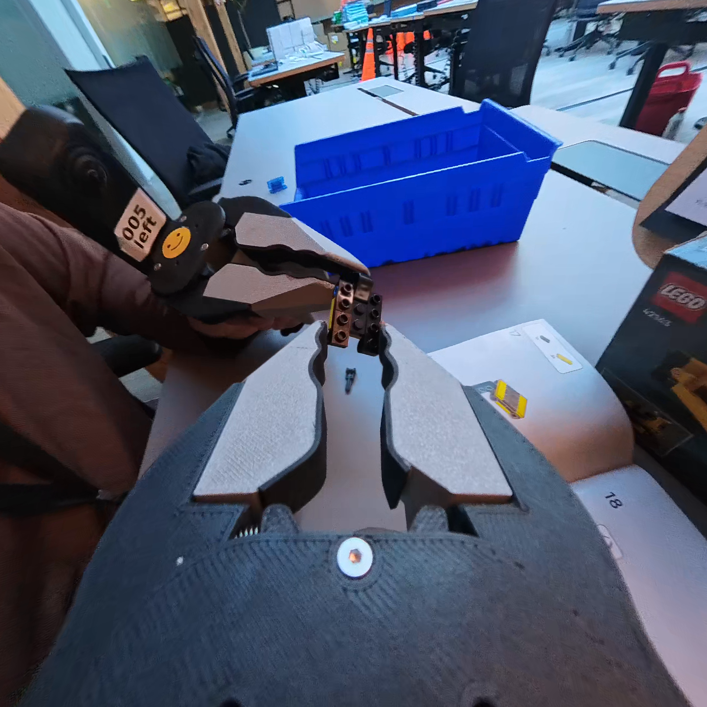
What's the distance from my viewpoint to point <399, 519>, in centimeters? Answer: 19.3 cm
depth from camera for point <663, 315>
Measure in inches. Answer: 5.8 in
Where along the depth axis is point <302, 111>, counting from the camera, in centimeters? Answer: 122.1 cm
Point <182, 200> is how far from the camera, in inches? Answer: 42.0 in
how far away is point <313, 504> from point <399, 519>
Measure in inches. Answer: 2.3 in
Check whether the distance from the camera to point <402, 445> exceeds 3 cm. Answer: Yes
